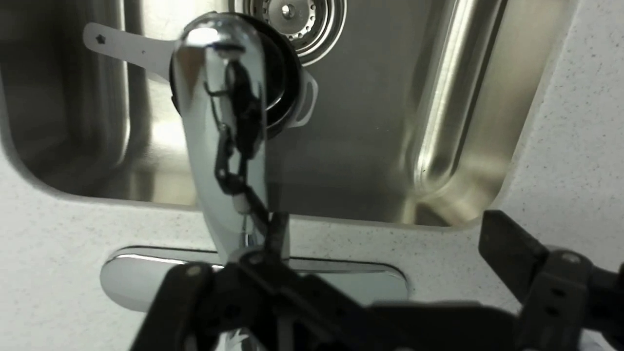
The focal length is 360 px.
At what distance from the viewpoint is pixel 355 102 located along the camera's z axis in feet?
1.362

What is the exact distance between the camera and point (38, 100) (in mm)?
287

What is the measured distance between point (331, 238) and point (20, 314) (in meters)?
0.268

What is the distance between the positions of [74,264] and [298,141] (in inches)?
9.78

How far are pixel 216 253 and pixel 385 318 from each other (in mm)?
228

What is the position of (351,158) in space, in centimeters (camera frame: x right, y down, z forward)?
(4.6, -2.2, 43.5)

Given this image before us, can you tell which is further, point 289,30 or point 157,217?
point 289,30

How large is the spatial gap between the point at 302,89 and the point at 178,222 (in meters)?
0.157

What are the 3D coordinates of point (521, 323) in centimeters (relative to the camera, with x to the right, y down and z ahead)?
(4.6, 3.2, 7.9)

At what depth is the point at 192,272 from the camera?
0.106m

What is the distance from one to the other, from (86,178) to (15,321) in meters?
0.133

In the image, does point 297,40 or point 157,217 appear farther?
point 297,40

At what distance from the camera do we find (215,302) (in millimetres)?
110

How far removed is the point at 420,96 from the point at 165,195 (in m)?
0.294

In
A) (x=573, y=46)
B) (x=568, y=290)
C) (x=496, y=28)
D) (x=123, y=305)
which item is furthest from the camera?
(x=496, y=28)

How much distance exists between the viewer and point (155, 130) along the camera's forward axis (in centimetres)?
39.4

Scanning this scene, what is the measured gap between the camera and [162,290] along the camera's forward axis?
100 mm

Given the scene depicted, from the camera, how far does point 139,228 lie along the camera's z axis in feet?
0.919

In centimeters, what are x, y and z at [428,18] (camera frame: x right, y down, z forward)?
(12.3, -16.9, 38.1)

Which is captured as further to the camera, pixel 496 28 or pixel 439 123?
pixel 439 123

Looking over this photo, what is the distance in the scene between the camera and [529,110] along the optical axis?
282mm

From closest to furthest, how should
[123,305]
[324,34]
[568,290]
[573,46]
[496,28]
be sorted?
1. [568,290]
2. [573,46]
3. [123,305]
4. [496,28]
5. [324,34]

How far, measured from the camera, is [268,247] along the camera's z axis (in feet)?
0.408
